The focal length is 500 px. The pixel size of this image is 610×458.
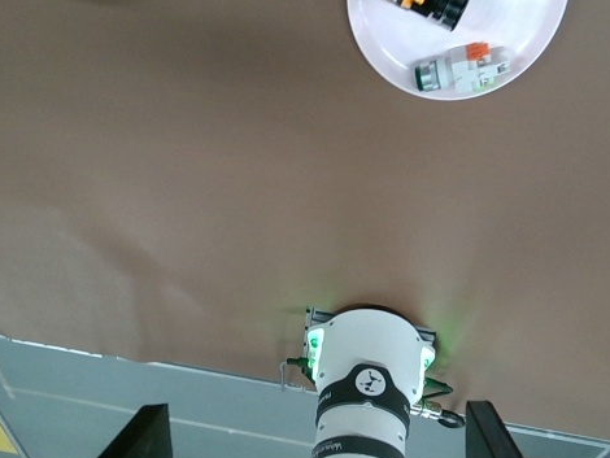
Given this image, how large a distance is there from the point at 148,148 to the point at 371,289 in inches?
12.99

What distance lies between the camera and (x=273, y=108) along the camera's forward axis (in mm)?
529

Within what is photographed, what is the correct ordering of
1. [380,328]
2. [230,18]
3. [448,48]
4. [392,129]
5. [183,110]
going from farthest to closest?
[380,328] → [183,110] → [392,129] → [230,18] → [448,48]

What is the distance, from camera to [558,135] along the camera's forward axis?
0.48 metres

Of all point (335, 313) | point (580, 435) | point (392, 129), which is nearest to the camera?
point (392, 129)

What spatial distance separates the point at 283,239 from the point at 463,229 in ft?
0.73

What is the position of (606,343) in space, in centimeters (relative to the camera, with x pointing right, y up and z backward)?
(41.5, -15.8, -65.3)

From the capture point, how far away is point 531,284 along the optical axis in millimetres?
613

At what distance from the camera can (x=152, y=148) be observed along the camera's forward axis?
59.3 centimetres

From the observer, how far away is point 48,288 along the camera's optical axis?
2.632 ft

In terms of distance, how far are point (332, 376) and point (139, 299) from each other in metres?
0.32

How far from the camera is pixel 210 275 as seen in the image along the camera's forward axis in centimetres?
71.3

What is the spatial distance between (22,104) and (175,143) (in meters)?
0.18

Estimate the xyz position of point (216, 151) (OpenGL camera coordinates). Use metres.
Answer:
(-0.099, 0.088, -0.578)

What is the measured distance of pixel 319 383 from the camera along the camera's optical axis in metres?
0.67

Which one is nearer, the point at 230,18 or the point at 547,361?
the point at 230,18

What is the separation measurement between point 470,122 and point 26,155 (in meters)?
0.52

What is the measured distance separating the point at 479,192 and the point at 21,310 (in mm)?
744

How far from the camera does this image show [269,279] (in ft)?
2.29

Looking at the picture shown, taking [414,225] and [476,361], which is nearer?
[414,225]

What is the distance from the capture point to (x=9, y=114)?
0.60m

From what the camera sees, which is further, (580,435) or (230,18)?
(580,435)

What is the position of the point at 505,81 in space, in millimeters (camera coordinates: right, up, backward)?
(184, 136, -444)
